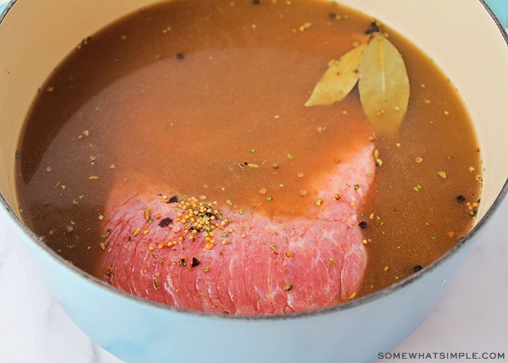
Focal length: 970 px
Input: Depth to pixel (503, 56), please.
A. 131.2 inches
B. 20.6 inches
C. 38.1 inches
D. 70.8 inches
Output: B
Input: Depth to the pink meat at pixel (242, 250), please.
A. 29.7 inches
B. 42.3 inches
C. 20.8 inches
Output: C
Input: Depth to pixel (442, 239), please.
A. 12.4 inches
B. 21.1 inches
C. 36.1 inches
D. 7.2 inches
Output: B
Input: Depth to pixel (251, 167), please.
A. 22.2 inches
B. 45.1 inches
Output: A
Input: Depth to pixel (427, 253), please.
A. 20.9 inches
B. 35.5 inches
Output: A
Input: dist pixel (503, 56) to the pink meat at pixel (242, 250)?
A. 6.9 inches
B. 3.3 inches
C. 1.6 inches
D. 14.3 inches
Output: A
